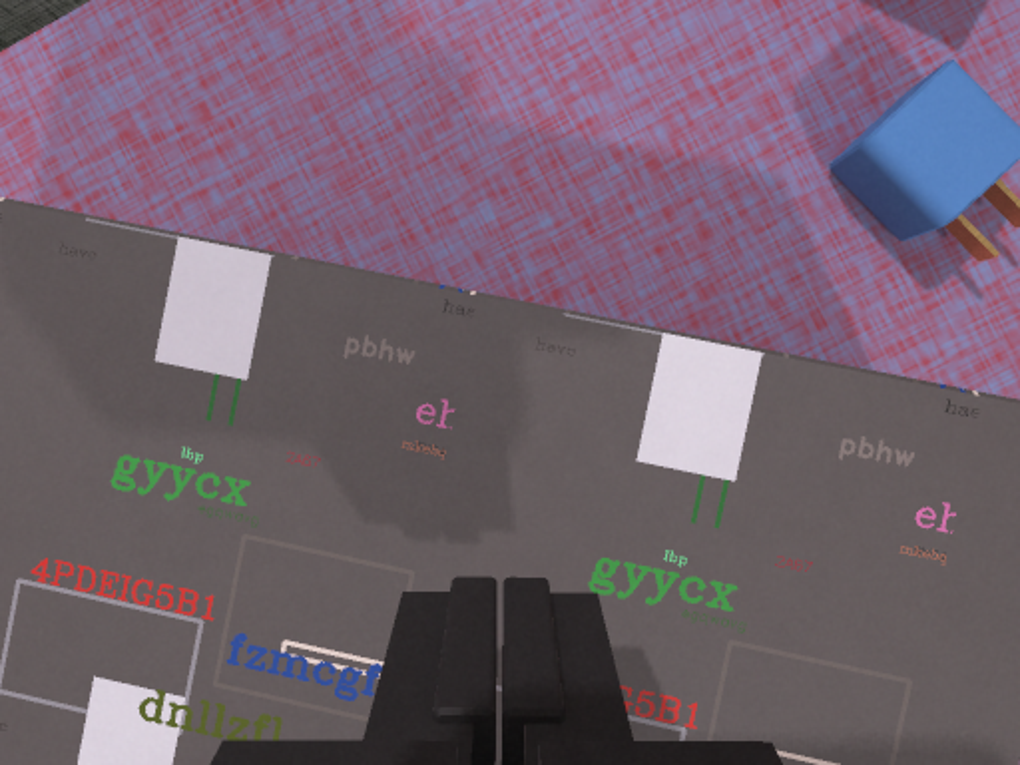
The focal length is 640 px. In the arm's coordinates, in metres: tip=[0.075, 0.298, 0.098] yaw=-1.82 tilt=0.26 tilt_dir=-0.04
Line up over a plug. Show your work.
Plug: pixel (935, 160)
Going straight down, the gripper lands at: (507, 591)
Offset right in the picture: about 0.101 m
Offset up in the picture: about 0.092 m
Picture right, in the arm's axes = (cos(yaw), sin(yaw)) = (cos(-1.82), sin(-1.82)) = (-0.247, -0.969)
Picture up, in the arm's axes = (-sin(yaw), cos(yaw)) = (0.969, -0.247)
Move = offset right * picture right + offset up * picture up = 0.101 * (-0.247, -0.969) + 0.092 * (0.969, -0.247) = (0.064, -0.121) m
New position = tip + move = (0.075, 0.298) + (0.064, -0.121) = (0.139, 0.177) m
Distance to move = sqrt(0.064^2 + (-0.121)^2) = 0.137 m
Already lined up (within 0.02 m)? 0.137 >= 0.02, so no
